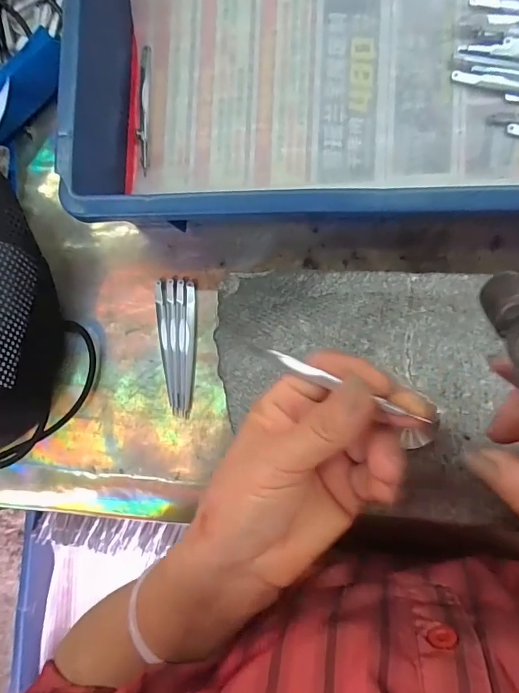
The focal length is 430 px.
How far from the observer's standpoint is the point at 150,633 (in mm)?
232

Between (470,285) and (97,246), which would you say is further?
(97,246)

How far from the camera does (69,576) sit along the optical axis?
66.2 cm

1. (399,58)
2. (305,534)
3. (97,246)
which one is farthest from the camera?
(97,246)

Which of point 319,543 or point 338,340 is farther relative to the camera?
point 338,340

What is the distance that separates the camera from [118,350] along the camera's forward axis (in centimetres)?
35.5

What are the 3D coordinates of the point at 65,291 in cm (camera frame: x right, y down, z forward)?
(-16.9, -4.8, 36.9)

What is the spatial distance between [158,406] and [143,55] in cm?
29.0

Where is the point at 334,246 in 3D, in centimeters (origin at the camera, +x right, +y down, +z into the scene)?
(5.7, -7.7, 32.7)

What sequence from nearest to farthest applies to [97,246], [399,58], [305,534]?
[305,534], [399,58], [97,246]

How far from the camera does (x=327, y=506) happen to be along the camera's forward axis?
0.214m

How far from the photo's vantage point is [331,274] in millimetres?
271

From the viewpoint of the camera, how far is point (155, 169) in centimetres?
34.8

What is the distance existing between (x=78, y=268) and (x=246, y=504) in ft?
0.894

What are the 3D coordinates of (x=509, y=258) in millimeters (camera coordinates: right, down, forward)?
(179, -63, 304)

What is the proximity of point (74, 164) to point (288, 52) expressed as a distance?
0.188 meters

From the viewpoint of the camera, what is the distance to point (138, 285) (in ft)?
1.163

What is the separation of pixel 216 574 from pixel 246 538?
26mm

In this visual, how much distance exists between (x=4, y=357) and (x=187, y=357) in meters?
0.133

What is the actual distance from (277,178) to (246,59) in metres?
0.101

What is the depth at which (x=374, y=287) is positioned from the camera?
26.6 centimetres

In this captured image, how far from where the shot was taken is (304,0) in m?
0.333

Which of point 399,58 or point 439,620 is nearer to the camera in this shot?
point 439,620
